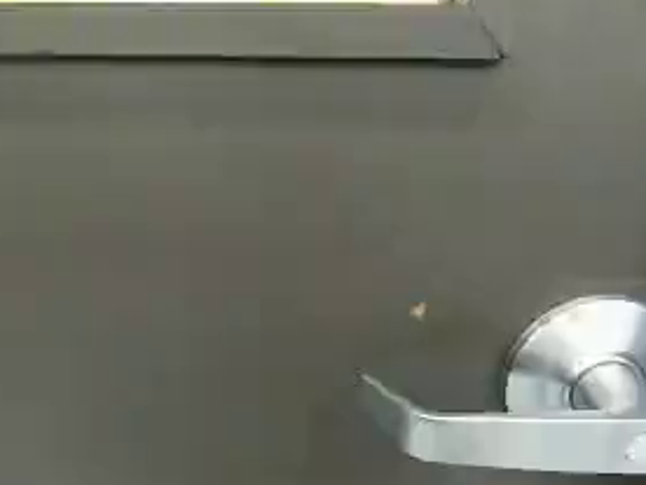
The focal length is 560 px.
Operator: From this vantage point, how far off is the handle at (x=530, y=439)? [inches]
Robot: approx. 9.6 inches
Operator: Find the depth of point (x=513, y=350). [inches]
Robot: approx. 12.0 inches
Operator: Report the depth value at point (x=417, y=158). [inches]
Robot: approx. 11.3 inches
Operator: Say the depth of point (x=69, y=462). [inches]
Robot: approx. 11.9 inches
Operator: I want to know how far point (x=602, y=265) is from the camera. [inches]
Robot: approx. 11.8 inches
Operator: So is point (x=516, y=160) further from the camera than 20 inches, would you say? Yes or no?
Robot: no
